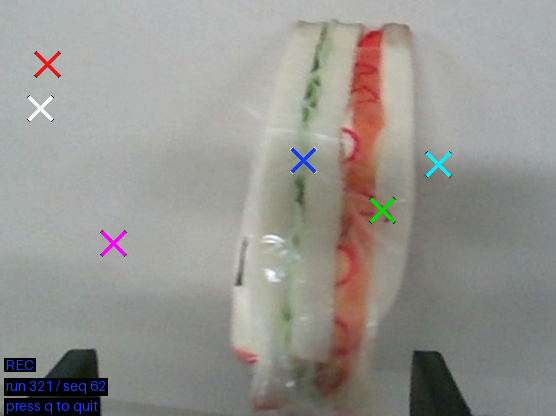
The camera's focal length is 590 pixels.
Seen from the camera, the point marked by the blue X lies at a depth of 7.7 in.
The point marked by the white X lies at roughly 10.0 in from the camera.
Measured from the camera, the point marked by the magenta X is 10.6 in away.
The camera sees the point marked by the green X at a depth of 7.9 in.
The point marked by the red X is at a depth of 9.8 in.
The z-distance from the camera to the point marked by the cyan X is 9.9 in.
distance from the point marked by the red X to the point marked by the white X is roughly 0.8 in
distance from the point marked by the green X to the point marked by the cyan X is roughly 2.5 in
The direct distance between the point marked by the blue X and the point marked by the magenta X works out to 4.5 in.
